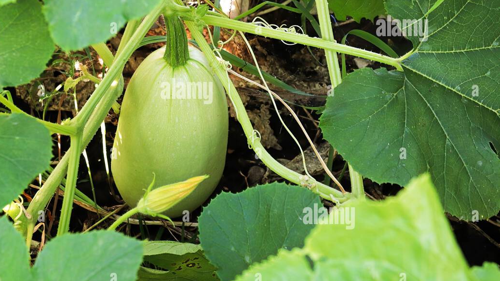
Query: Judging by the image, how wide do you think the green pumpkin seen at (170, 130) is?
A) 0.213 m B) 0.145 m
Result: B) 0.145 m
Query: How long does the green pumpkin seen at (170, 130) measure from end to end?
A) 0.396 m B) 0.224 m
Result: B) 0.224 m
Query: How long is the thick vine stem seen at (284, 35) please?
A) 0.141 m B) 0.099 m C) 0.285 m D) 0.200 m
Result: C) 0.285 m
Query: Estimate the distance that separates the thick vine stem seen at (284, 35) and the squash stem seen at (253, 133).
A) 0.123 m B) 0.076 m
Result: A) 0.123 m
Query: Which is closer: the shaded leaf seen at (13, 274), the squash stem seen at (253, 133)?
A) the shaded leaf B) the squash stem
Result: A) the shaded leaf
Query: Length of the yellow squash blossom bud seen at (167, 196)?
A) 0.083 m B) 0.120 m
Result: A) 0.083 m
